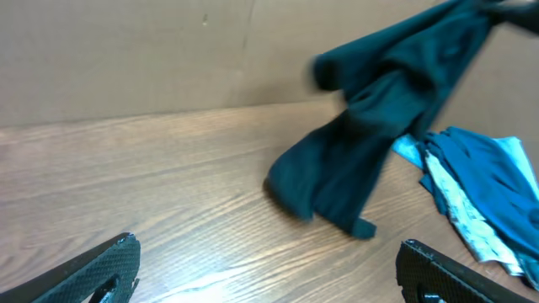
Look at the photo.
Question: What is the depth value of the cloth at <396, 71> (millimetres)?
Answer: About 391 millimeters

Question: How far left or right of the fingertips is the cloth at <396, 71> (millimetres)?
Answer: 181 millimeters to the right

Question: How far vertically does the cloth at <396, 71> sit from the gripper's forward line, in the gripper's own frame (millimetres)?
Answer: 5 millimeters up

